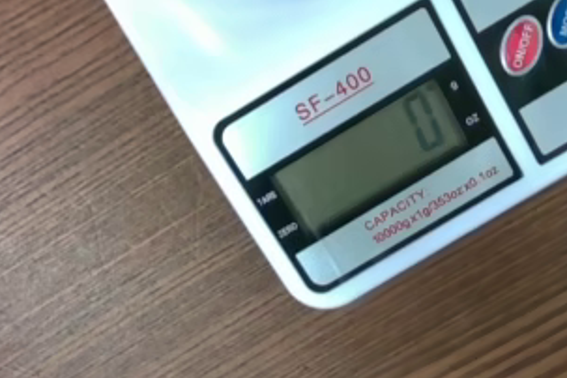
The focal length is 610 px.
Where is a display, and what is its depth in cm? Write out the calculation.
Pixel: (408, 135)
Edges: (292, 206), (449, 111)
Size in the image = √((449 − 292)² + (206 − 111)²) = 184 px
Physical size ≈ 5.0 cm
Depth = focal length × physical size / size in the image = 610 × 5.0 / 184 = 16.6 cm
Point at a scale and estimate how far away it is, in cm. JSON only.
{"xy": [397, 85], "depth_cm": 16.2}
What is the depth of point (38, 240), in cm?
18.7
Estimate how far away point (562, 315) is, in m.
0.19
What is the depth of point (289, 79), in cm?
16.0
